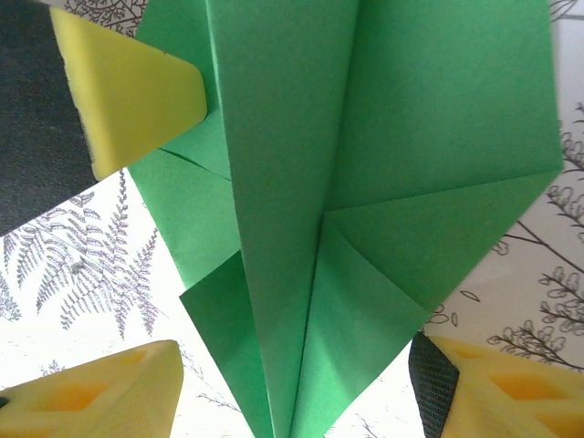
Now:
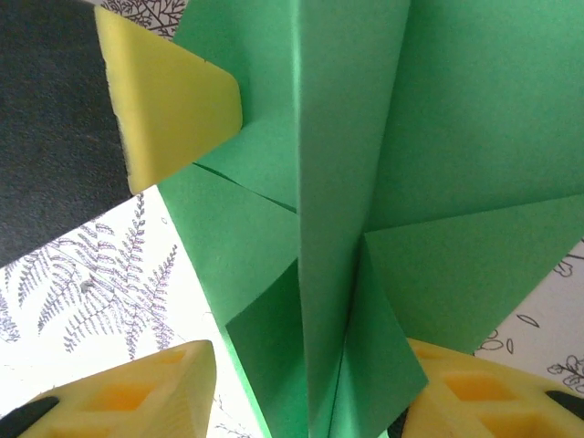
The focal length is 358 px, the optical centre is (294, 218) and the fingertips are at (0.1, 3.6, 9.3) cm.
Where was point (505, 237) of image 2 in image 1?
[448, 218]
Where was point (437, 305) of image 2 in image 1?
[391, 282]
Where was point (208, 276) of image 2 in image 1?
[181, 254]
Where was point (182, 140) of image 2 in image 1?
[144, 131]
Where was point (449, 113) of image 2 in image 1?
[397, 101]
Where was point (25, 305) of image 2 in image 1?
[23, 286]
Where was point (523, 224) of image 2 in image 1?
[464, 206]
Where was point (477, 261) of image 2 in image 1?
[424, 240]
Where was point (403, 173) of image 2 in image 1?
[359, 157]
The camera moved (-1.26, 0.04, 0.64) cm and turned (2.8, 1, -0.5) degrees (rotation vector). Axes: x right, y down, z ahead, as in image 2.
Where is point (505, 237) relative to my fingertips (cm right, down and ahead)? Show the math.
Match in image 1: (448, 218)
Lens distortion: small
Without the rotation = (448, 218) rotated by (-2.8, -1, 0.5) degrees = (441, 237)
Disparity in x = 441 - 505 = -64 px
Pixels from centre = 441 - 294 = 147 px
Depth = (focal length * move right - pixels from centre * move ahead) / disparity = (358 * (-1.26) - 147 * 0.64) / (-64) = (-451.08 - 94.08) / (-64) = -545.16 / (-64) = 8.5 cm
Right of the camera = (x - centre x) * depth / focal length = (505 - 294) * 8.5 / 358 = 5.0 cm
Down from the camera = (y - centre y) * depth / focal length = (237 - 218) * 8.5 / 358 = 0.5 cm
From the fingertips = (right, down, depth) - fingertips = (5.0, 0.5, 8.5) - (0.1, 3.6, 9.3) = (4.9, -3.1, -0.8) cm
If I closed now, would that point be between the fingertips? no
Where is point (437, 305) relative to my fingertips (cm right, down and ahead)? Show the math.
Match in image 1: (391, 282)
Lens distortion: small
Without the rotation = (391, 282) rotated by (-2.8, -1, 0.5) degrees = (385, 301)
Disparity in x = 385 - 437 = -52 px
Pixels from centre = 385 - 294 = 91 px
Depth = (focal length * move right - pixels from centre * move ahead) / disparity = (358 * (-1.26) - 91 * 0.64) / (-52) = (-451.08 - 58.24) / (-52) = -509.32 / (-52) = 9.8 cm
Right of the camera = (x - centre x) * depth / focal length = (437 - 294) * 9.8 / 358 = 3.9 cm
Down from the camera = (y - centre y) * depth / focal length = (305 - 218) * 9.8 / 358 = 2.4 cm
From the fingertips = (right, down, depth) - fingertips = (3.9, 2.4, 9.8) - (0.1, 3.6, 9.3) = (3.8, -1.2, 0.5) cm
If I closed now, would that point be between the fingertips? maybe
